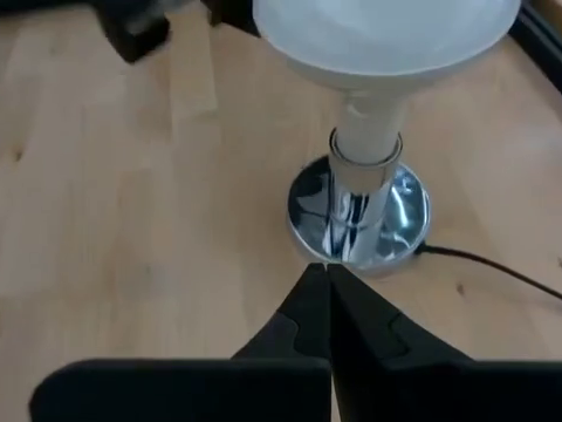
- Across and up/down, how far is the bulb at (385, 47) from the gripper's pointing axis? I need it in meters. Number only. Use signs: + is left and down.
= (-0.021, -0.062)
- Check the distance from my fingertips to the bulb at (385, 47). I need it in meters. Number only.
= 0.076
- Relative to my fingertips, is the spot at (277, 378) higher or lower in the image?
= lower
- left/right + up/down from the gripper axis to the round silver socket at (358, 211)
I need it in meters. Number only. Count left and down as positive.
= (-0.033, 0.026)
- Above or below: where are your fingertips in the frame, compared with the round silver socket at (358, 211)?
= below
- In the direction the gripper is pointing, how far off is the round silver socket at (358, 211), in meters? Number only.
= 0.125
